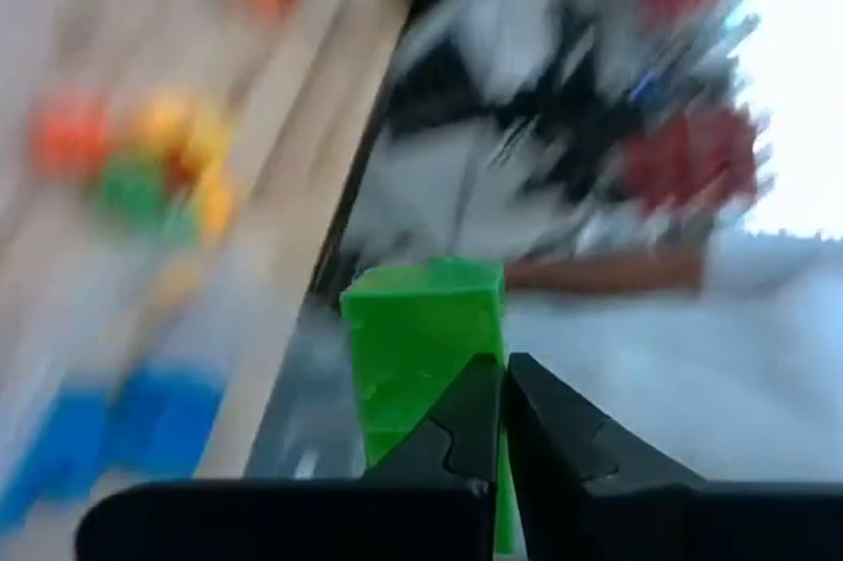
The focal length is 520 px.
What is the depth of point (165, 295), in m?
0.363
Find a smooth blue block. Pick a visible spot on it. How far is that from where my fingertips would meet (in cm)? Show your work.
Where the fingertips would meet: at (504, 379), depth ≈ 11.0 cm
Smooth blue block: at (170, 401), depth ≈ 35.7 cm
Forward = object depth − fingertip depth = 35.7 − 11.0 = 24.7 cm
Right of the fingertips ≈ -21.0 cm
Down from the fingertips ≈ 5.9 cm
Total distance = √(forward² + right² + down²) = √(24.7² + (-21.0)² + 5.9²) = 33.0 cm
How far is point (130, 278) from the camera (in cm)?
34.3
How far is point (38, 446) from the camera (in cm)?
29.2
